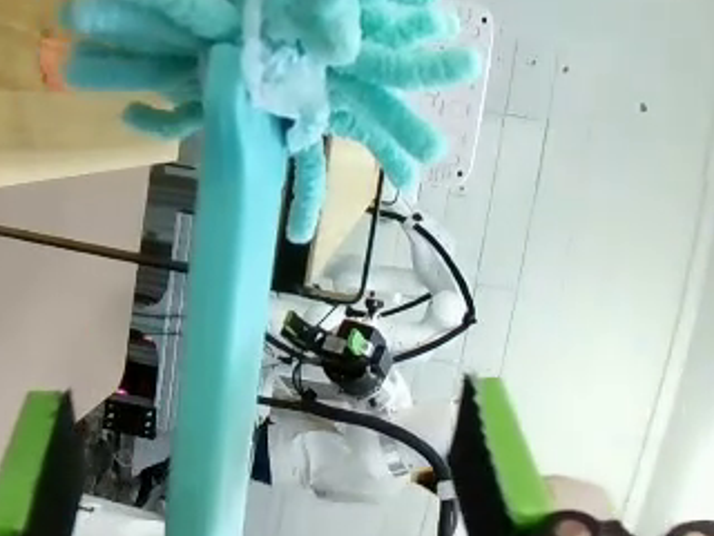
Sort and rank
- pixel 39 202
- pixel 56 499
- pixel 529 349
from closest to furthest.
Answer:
pixel 56 499
pixel 39 202
pixel 529 349

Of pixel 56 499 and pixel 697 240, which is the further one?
pixel 697 240

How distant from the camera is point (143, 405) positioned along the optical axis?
224.5cm

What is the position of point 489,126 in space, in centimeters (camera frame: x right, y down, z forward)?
(64.5, -66.6, 380.8)

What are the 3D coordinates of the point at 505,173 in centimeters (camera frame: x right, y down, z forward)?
(72.0, -44.5, 384.3)

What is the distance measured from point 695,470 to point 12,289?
10.988 ft

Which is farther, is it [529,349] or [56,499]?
[529,349]

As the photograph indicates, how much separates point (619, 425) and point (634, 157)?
1345 millimetres

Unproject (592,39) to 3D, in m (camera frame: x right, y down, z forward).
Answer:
(1.148, -1.060, 3.660)

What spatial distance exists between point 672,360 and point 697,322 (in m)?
0.262

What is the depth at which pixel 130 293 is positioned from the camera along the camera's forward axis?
44.19 inches

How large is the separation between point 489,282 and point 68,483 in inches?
153.26

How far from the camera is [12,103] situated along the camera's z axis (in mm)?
385

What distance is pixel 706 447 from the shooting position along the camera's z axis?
329.8 centimetres

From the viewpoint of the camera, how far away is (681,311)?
3841 millimetres

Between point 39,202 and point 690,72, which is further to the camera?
point 690,72

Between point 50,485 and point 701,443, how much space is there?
12.219 ft

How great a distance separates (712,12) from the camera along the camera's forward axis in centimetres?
353.8

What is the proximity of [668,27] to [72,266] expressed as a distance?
3453 millimetres

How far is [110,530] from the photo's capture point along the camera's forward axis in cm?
100.3

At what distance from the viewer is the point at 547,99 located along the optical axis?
374.6cm

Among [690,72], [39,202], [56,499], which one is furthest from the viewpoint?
[690,72]

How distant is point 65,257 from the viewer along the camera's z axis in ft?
2.871
